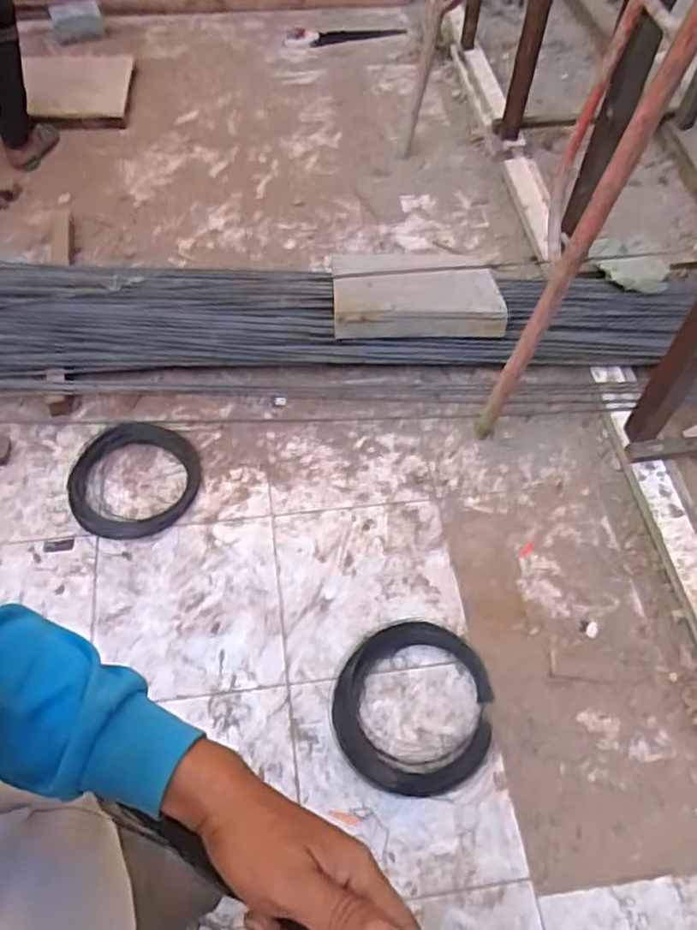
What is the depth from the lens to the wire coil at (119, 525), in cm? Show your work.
Opposite edges: (67, 480), (202, 480)
Physical size across the line of sight ~ 32.4 cm
Apparent size = 202 - 67 = 135 px
Focal length ~ 690 px
Depth = focal length * physical size / apparent size = 690 * 32.4 / 135 = 165.6 cm
